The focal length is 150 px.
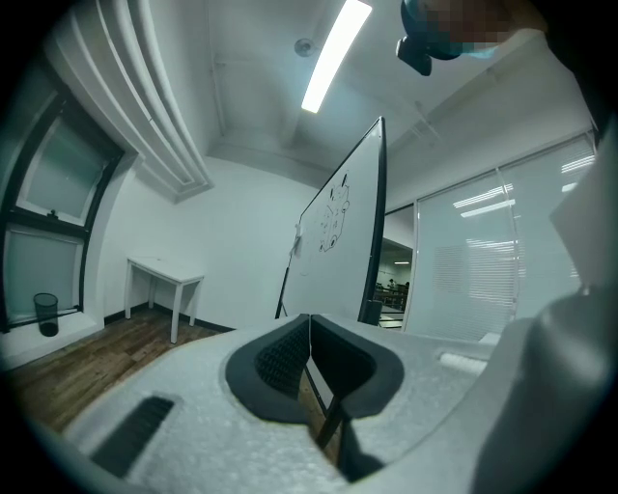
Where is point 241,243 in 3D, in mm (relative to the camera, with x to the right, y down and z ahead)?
(-948, -21, 1944)

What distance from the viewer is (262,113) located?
1.837 metres

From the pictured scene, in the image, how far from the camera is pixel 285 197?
220.5 cm

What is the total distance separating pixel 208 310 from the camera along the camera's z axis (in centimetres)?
170.9

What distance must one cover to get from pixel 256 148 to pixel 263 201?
1.098 meters

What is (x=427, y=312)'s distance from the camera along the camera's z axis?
1.267 m

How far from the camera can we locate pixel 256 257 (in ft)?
6.504

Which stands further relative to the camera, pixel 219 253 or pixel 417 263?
pixel 219 253

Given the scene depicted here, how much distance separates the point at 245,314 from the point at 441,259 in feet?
8.419

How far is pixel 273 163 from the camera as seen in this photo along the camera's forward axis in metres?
2.292

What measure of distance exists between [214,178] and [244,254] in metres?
1.278

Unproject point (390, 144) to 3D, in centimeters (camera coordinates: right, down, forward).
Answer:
(141.2, -176.0, 205.0)

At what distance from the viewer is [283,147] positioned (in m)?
2.379

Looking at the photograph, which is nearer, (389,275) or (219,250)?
(219,250)

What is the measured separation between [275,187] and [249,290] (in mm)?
1602

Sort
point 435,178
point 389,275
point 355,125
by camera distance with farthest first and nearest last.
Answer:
point 389,275 → point 355,125 → point 435,178

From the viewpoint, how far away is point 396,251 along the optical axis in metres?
2.956

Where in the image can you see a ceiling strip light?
(333, 43)
